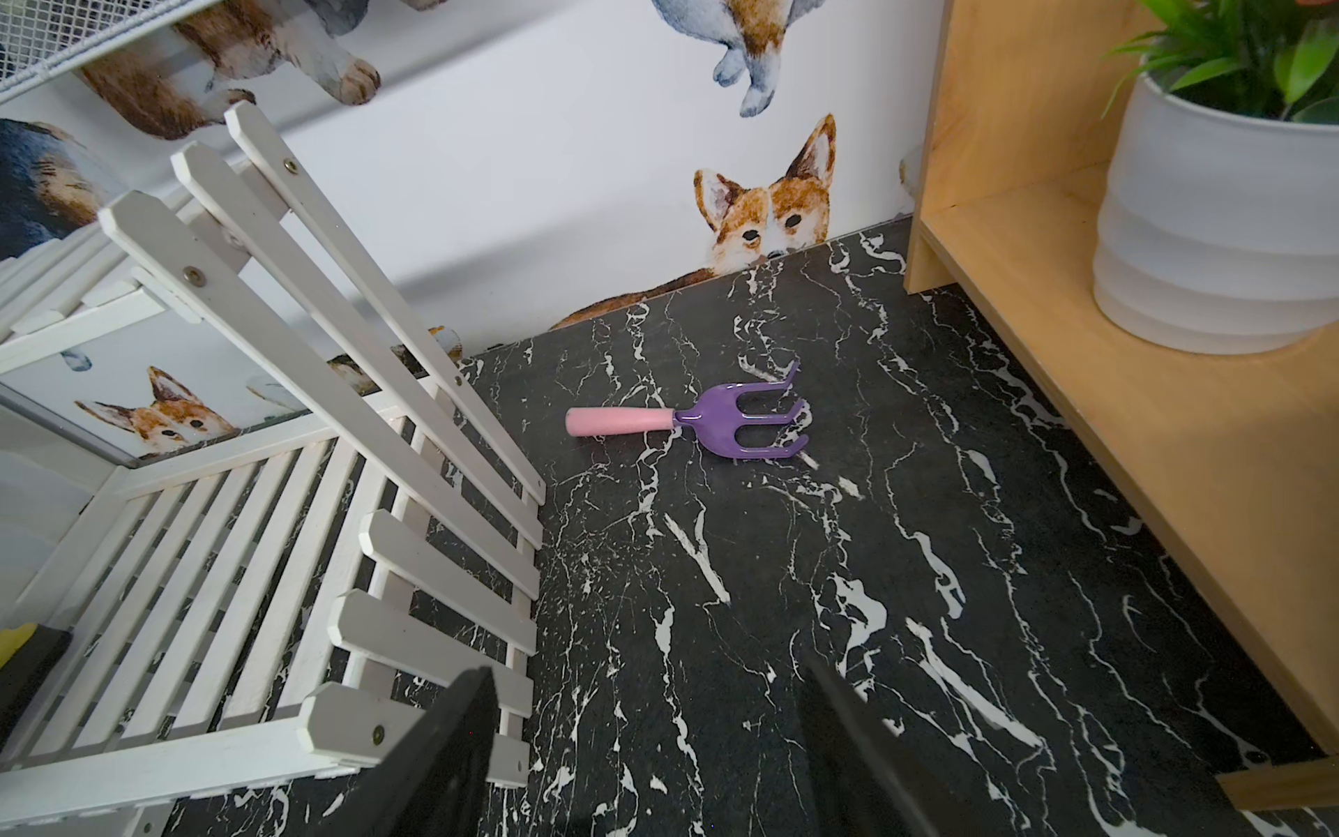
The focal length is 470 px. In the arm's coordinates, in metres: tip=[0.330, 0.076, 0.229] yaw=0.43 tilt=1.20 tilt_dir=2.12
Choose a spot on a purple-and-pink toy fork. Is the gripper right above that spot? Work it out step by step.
Purple-and-pink toy fork: pixel (713, 416)
Spot straight below the gripper: (770, 799)
Error right in the picture ≈ -0.008 m
Error up in the picture ≈ 0.241 m
Picture right, in the arm's axes = (cos(yaw), sin(yaw)) = (cos(0.43), sin(0.43)) = (0.909, 0.417)
Picture up, in the arm's axes = (-sin(yaw), cos(yaw)) = (-0.417, 0.909)
Move = error right × picture right + error up × picture up = -0.008 × (0.909, 0.417) + 0.241 × (-0.417, 0.909) = (-0.108, 0.216) m
Goal = tip + move = (0.330, 0.076) + (-0.108, 0.216) = (0.222, 0.292) m
Distance to move = √((-0.108)² + 0.216²) = 0.241 m
Lined up (within 0.02 m)? 0.241 ≥ 0.02, so no
